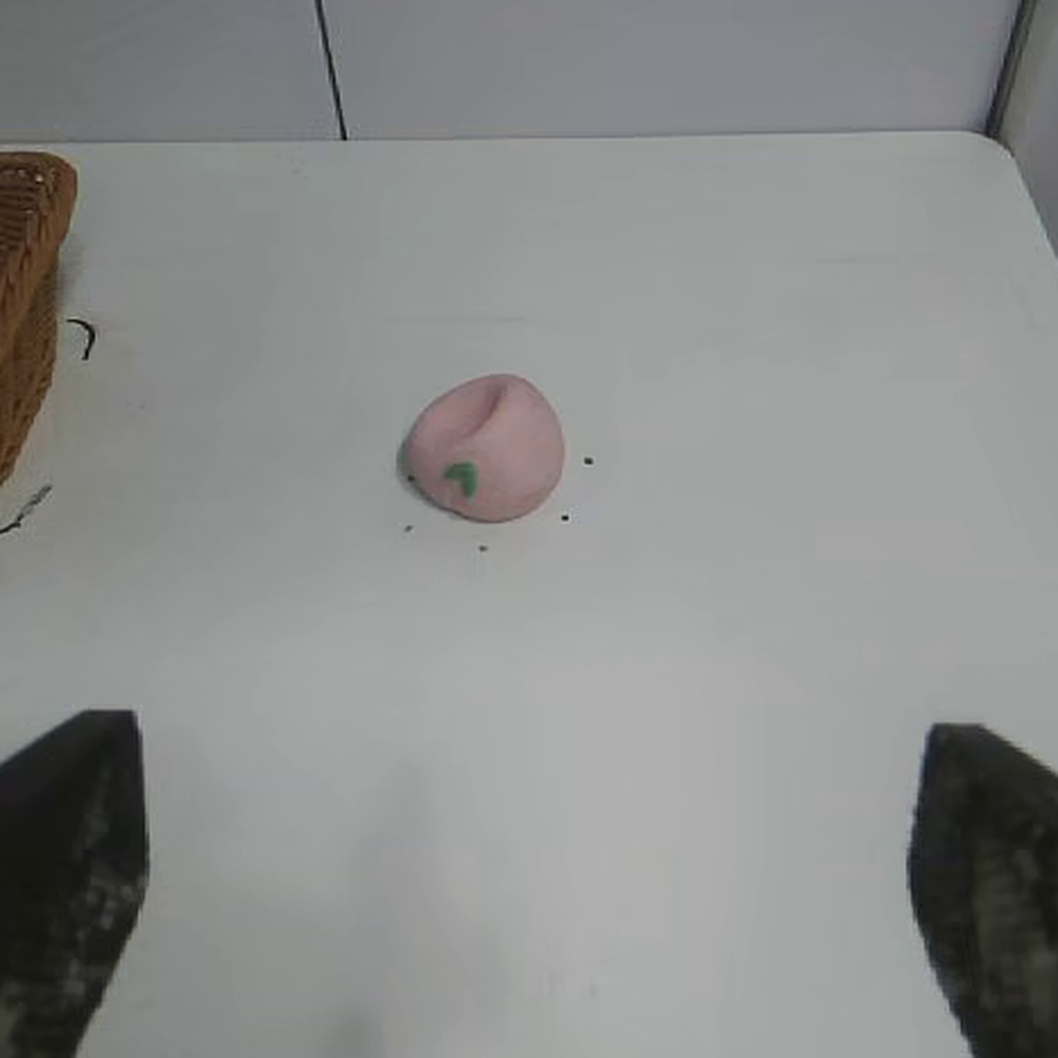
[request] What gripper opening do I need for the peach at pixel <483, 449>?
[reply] 63 millimetres
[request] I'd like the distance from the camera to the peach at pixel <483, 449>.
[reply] 464 millimetres
